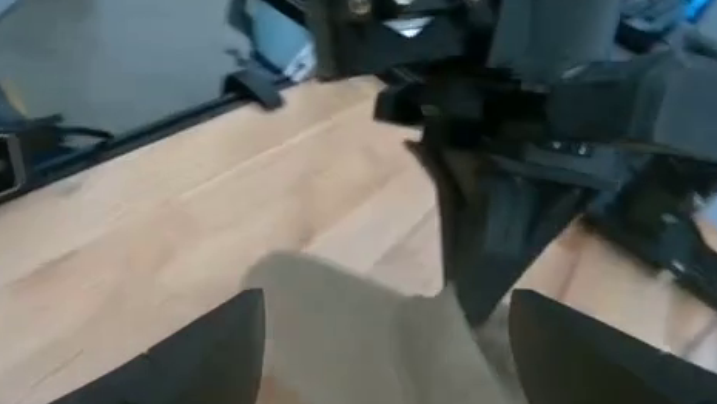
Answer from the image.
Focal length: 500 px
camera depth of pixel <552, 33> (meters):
0.172
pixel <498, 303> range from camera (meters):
0.207
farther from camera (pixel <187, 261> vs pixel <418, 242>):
pixel <418, 242>
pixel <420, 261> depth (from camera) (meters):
0.412
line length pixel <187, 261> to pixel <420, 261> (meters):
0.184
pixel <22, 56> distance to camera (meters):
0.423
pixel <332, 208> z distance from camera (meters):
0.421
